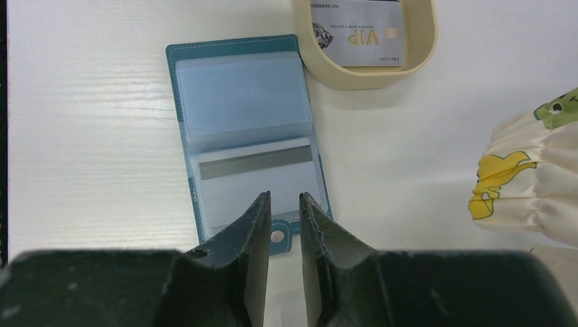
<question>Verify: point (541, 64) has smaller depth from the camera than the tan tray @ (422, 41). Return a boolean.</question>
<answer>False</answer>
<question>More than 0.5 metres between the camera and the blue card holder @ (239, 88)? Return a boolean.</question>
<answer>False</answer>
<question>How much farther into the scene does point (427, 120) lie than point (314, 58)? Tell me briefly.</question>
<answer>By about 0.049 metres.</answer>
<question>Please estimate how far point (314, 58) lies from the tan tray @ (422, 41). Tell me briefly.</question>
<answer>Just about 0.094 metres.</answer>
<question>i need the depth for point (190, 146)
Tell me briefly.</question>
<answer>The camera is 0.215 metres from point (190, 146).</answer>
<question>How far is point (210, 41) from where the picture was taken? Tell me briefly.</question>
<answer>That's 0.228 metres.</answer>
